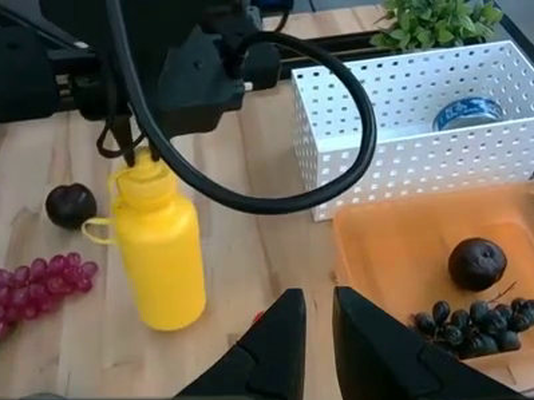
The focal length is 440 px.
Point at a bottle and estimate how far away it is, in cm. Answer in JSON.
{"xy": [151, 221], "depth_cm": 35.7}
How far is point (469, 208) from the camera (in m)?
0.515
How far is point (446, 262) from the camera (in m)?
0.505
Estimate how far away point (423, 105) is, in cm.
59.6
